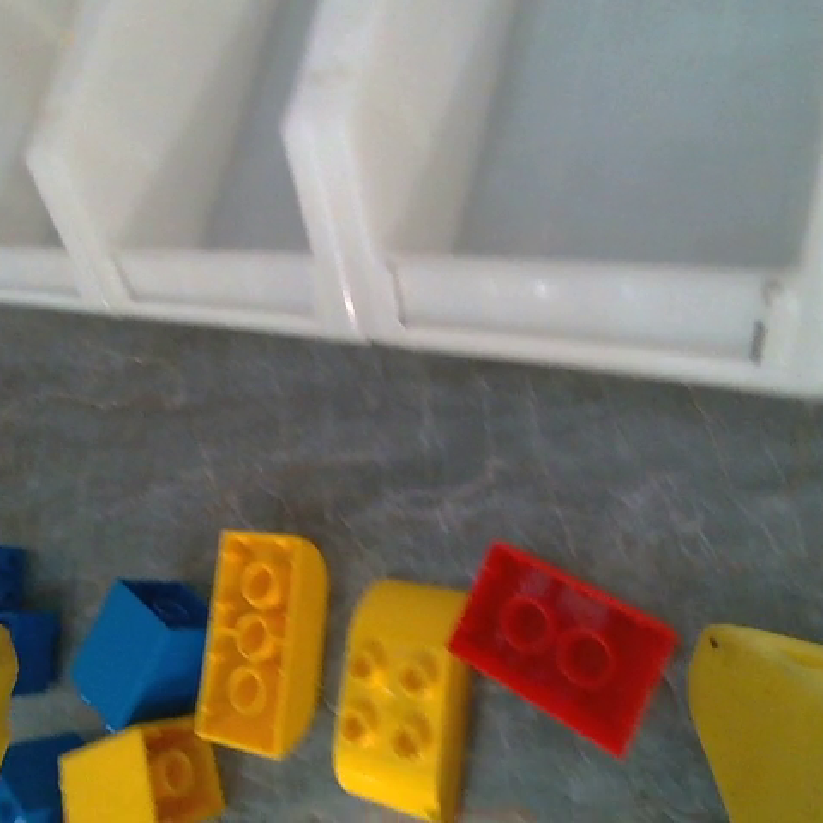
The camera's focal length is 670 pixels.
Horizontally, relative to the studded red block seen at <578, 652>, is the blue lego seen at <141, 655> left or right in the picture?
Answer:
left
Does pushing the gripper 7 in ahead make its fingertips undershoot the blue lego seen at <141, 655>? True or false?
Answer:
false
